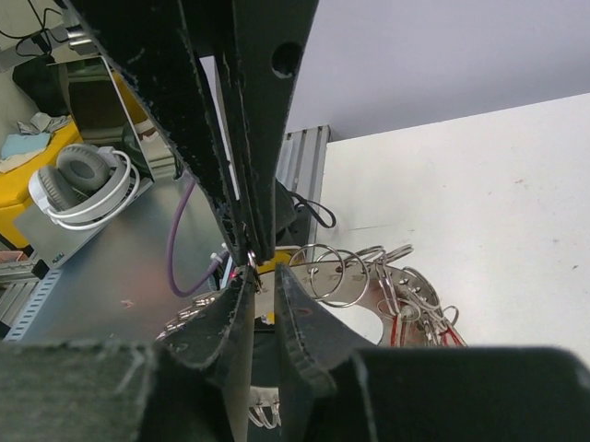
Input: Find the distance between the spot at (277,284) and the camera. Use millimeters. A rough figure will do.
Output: 124
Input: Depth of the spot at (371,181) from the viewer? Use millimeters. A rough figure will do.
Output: 590
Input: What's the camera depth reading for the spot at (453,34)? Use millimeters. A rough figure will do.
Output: 608
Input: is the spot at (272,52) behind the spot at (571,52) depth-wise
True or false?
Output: False.
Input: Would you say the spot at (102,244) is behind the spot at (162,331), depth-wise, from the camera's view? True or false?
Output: True.
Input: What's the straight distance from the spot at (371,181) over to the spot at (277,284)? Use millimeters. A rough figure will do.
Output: 487
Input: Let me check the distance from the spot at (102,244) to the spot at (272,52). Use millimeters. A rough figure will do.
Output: 696
